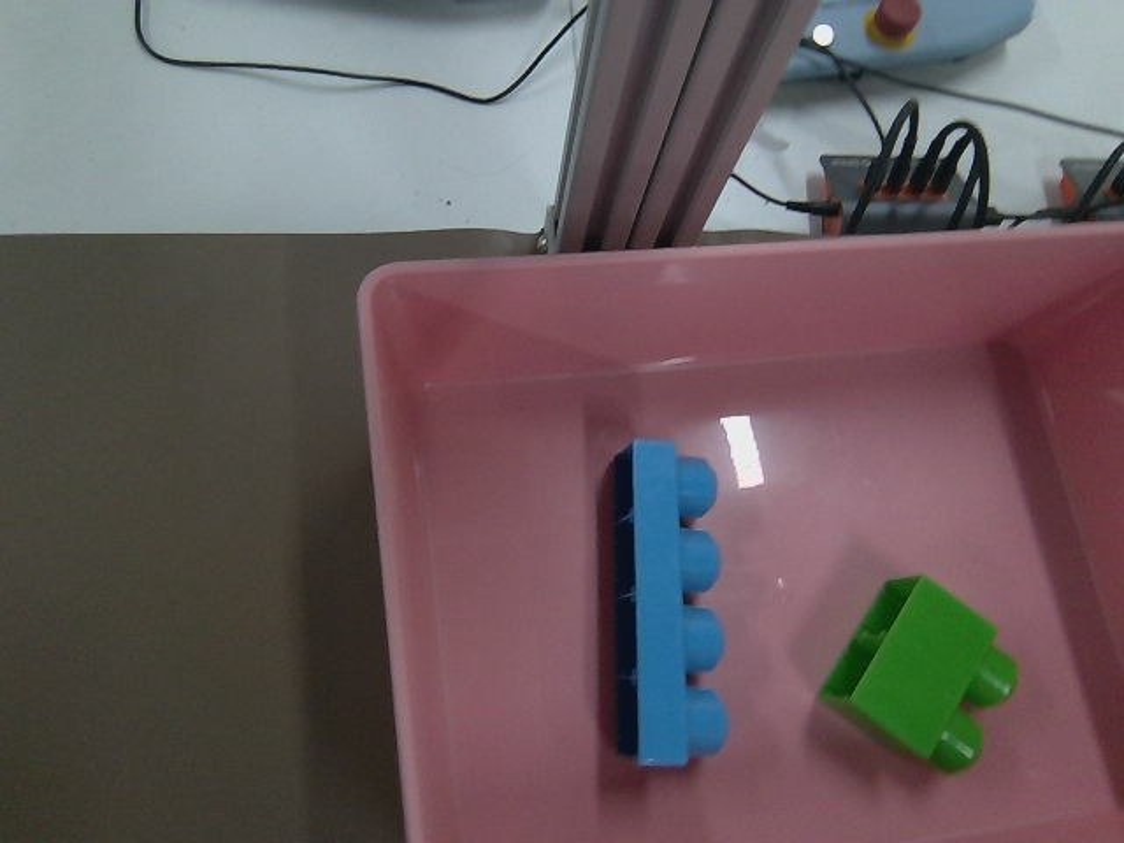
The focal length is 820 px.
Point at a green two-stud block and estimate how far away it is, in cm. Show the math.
Position in the image: (919, 659)
Endpoints: (889, 739), (968, 608)
Apparent size = sqrt((968 - 889)**2 + (739 - 608)**2) = 153 px
True size ~ 6.4 cm
Distance from the camera = focal length * true size / apparent size = 820 * 6.4 / 153 = 34.3 cm
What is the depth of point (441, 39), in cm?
54.1
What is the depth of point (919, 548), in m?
0.373
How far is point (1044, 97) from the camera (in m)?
0.533
